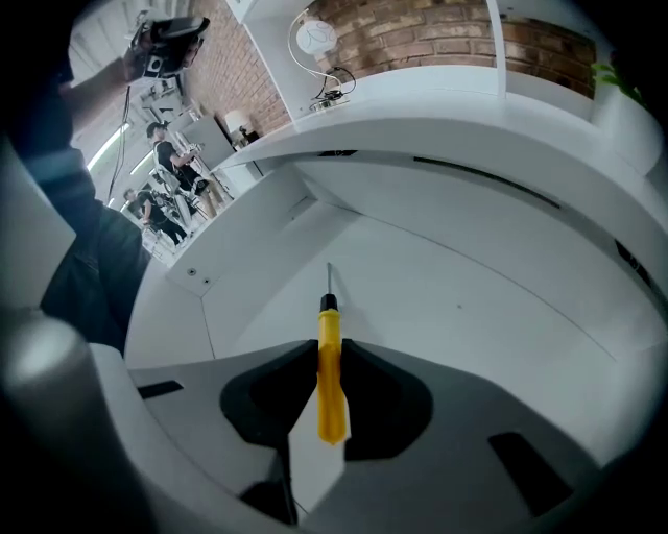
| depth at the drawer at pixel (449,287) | 13 cm |
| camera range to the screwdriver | 10 cm |
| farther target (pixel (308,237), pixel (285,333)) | pixel (308,237) |
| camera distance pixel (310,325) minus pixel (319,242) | -6 cm |
